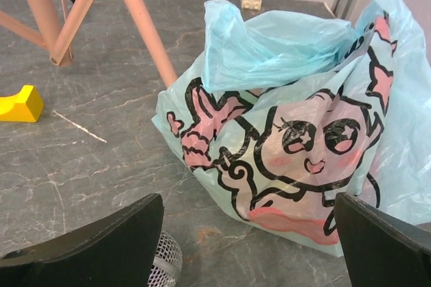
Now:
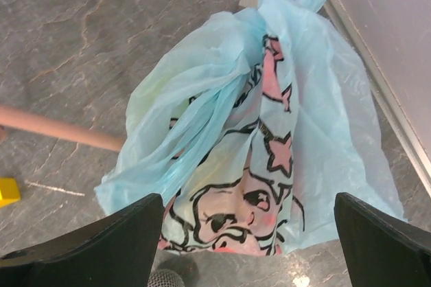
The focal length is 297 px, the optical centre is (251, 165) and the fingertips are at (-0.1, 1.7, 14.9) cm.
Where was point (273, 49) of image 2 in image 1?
[379, 27]
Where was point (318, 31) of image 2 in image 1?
[415, 32]
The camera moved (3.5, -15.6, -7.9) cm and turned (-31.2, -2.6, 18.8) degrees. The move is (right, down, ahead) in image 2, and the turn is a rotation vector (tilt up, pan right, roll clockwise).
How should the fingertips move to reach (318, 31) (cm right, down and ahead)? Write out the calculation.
Same point in image 1: (415, 32)
Lens distortion: small
With the camera's turn undone = (415, 32) rotated by (31.2, 2.6, -18.8) degrees = (429, -386)
Disparity in y = -386 − 31 = -417 px
Pixels from centre = -386 − 165 = -551 px
Depth = (focal length × move down − pixels from centre × move ahead) ÷ disparity = (297 × (-15.6) − (-551) × (-7.9)) ÷ (-417) = (-4633.2 − 4352.9) ÷ (-417) = -8986.1 ÷ (-417) = 21.5 cm
Right of the camera = (x − centre x) × depth ÷ focal length = (318 − 251) × 21.5 ÷ 297 = 4.9 cm
Down from the camera = (y − centre y) × depth ÷ focal length = (31 − 165) × 21.5 ÷ 297 = -9.7 cm
From the fingertips = (right, down, depth) − fingertips = (4.9, -9.7, 21.5) − (-0.1, 1.7, 14.9) = (5.0, -11.4, 6.6) cm
Between the fingers? no
